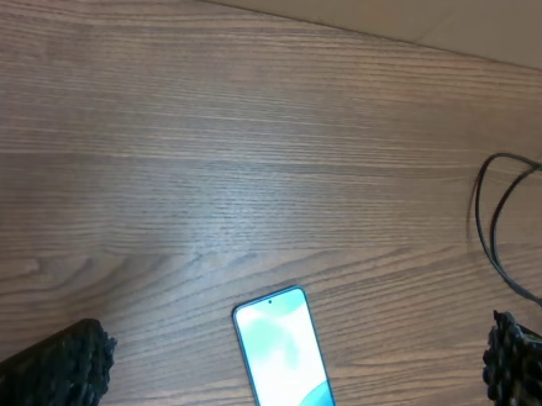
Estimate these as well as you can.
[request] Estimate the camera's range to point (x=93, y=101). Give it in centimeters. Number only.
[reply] 37.1
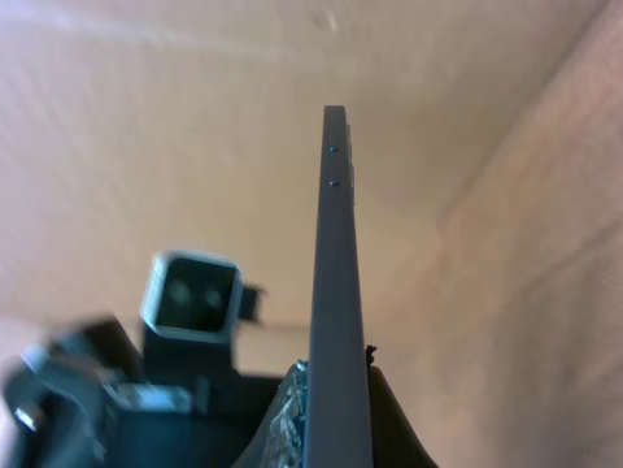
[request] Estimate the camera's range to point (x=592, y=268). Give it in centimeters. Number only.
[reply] 33.4
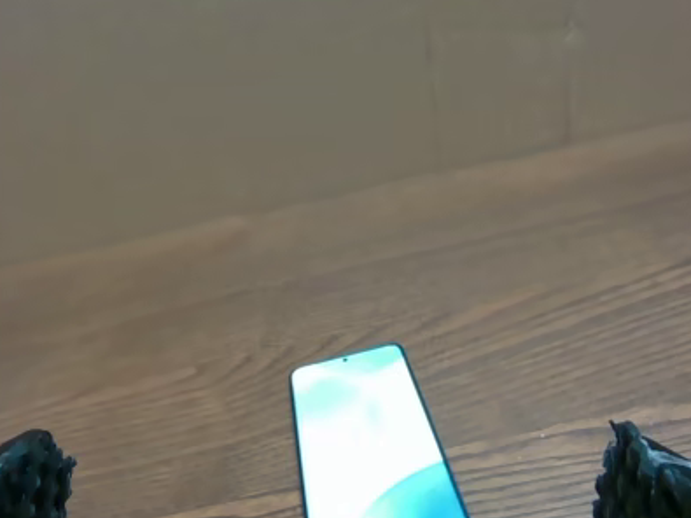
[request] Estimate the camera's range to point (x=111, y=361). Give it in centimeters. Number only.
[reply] 42.7
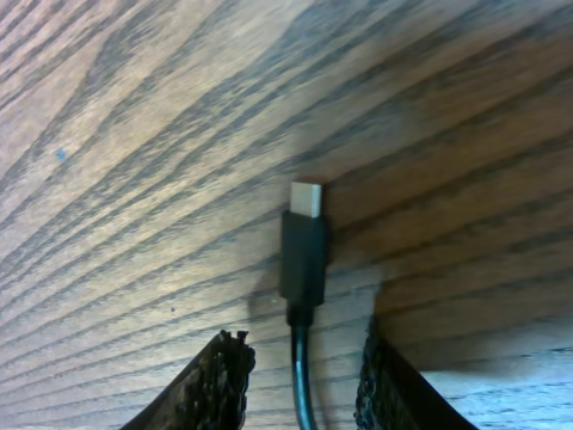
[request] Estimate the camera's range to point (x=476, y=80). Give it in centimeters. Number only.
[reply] 7.0
